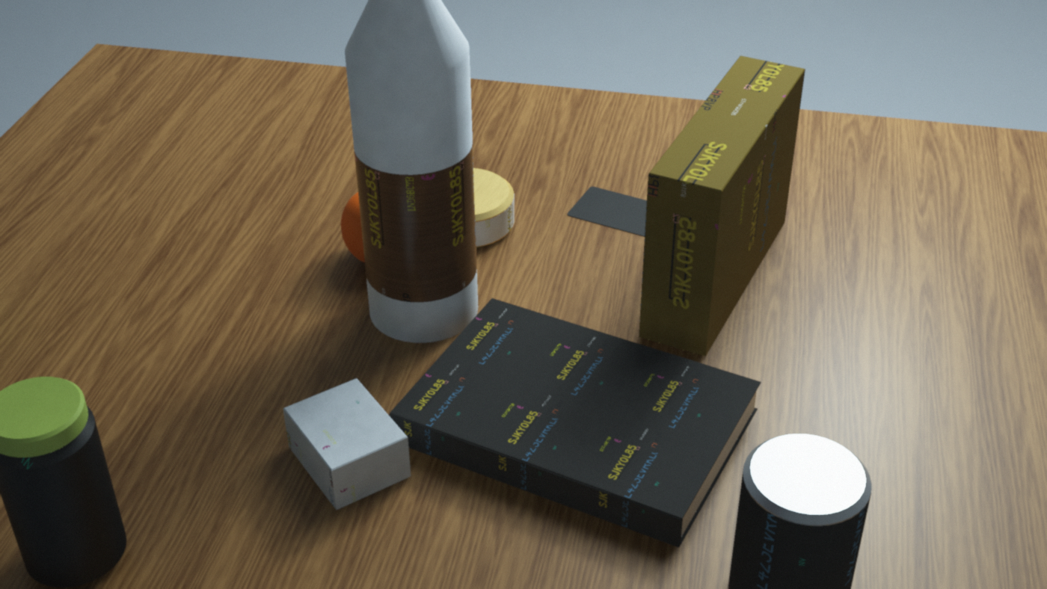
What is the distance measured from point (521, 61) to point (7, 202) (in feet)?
6.499

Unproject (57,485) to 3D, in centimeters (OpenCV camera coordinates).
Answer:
(-27.8, 11.4, 79.3)

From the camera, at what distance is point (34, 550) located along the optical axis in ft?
2.706

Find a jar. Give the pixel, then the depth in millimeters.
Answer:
(57, 483), 793 millimeters

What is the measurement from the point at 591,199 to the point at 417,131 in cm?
31.0

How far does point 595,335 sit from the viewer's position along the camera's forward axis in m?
1.009

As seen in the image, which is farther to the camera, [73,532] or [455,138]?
[455,138]

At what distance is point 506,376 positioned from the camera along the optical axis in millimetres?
972

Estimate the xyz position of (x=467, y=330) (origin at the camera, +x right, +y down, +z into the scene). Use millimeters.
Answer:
(-43, 28, 1015)

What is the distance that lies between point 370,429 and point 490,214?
0.284 metres

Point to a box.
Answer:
[347, 443]

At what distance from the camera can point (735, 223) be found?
3.294 feet

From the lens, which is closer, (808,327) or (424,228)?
(424,228)

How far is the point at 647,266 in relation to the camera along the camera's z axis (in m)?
1.007

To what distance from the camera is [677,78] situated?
9.887 ft

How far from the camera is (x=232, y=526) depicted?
892 mm

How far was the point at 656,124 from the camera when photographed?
1319 mm

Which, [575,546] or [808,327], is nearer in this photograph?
[575,546]

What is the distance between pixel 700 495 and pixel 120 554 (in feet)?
1.257
